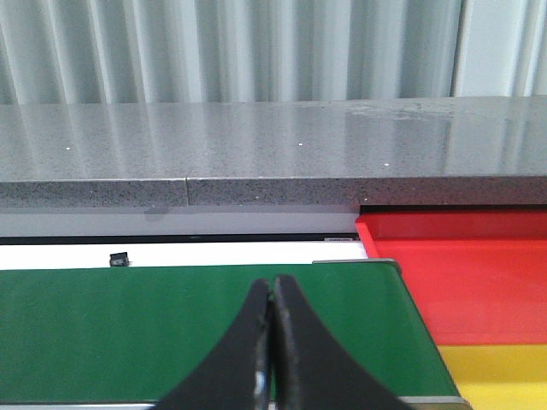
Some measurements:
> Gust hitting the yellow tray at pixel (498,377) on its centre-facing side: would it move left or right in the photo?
right
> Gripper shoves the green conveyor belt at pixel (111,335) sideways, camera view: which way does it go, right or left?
left
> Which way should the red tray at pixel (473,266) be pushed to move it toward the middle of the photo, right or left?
left
